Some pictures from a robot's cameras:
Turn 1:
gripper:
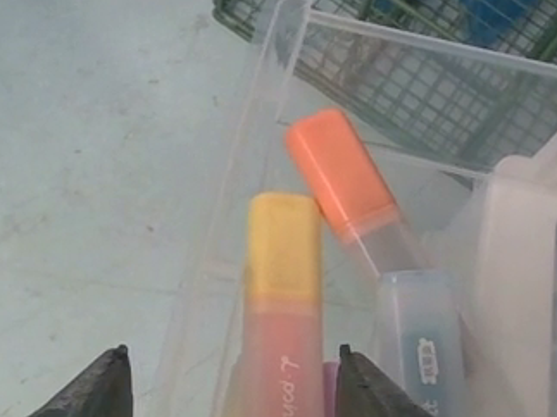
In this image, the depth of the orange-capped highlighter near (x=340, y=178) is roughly 24.4 centimetres.
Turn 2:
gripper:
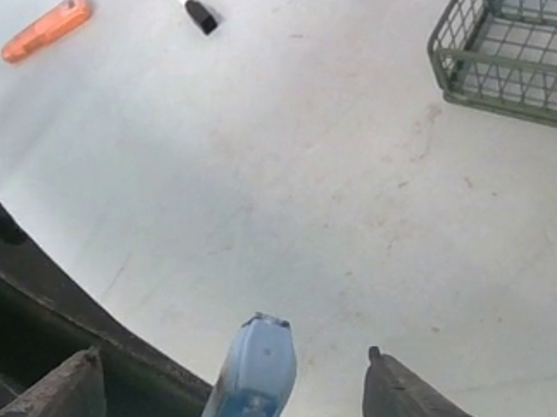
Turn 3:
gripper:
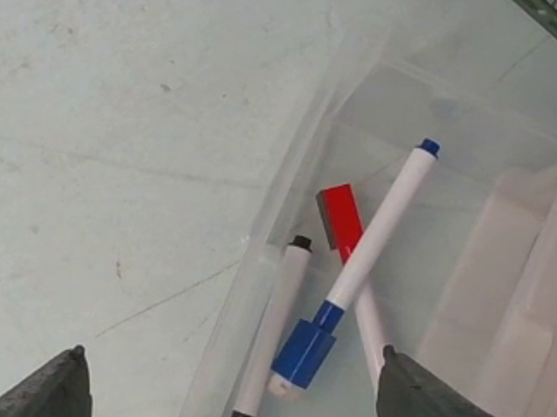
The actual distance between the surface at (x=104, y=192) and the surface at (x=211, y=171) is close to 4.3 centimetres.
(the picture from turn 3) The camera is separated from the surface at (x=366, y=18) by 32.7 centimetres.
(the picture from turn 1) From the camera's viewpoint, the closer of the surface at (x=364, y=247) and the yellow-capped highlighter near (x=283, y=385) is the yellow-capped highlighter near (x=283, y=385).
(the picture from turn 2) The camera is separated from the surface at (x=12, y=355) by 17.9 centimetres.
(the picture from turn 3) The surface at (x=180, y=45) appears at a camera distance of 30.9 centimetres.
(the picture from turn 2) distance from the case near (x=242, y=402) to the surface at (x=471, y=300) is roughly 27.1 centimetres
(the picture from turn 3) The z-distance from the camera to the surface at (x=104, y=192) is 29.2 centimetres.
